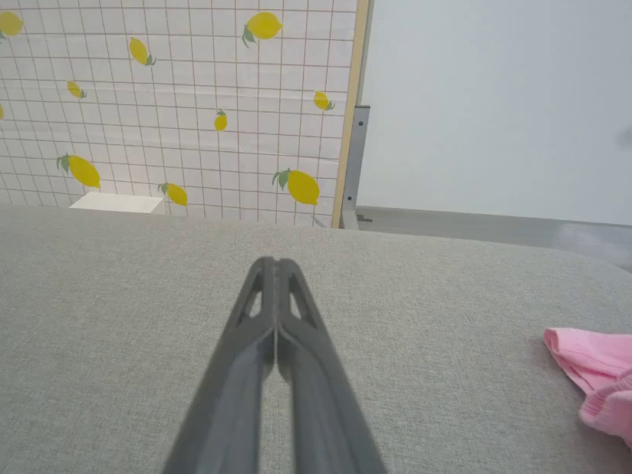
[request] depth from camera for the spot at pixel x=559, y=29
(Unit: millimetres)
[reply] ~886 millimetres.
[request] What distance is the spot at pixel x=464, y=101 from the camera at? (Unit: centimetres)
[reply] ~96.9 centimetres.
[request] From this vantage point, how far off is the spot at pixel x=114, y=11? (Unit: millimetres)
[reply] ~745 millimetres.
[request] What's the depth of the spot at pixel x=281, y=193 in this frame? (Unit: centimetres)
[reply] ~95.0 centimetres.
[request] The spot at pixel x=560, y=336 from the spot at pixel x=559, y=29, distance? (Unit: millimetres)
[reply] ~871 millimetres.
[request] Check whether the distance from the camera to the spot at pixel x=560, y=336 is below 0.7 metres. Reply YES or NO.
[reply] YES.
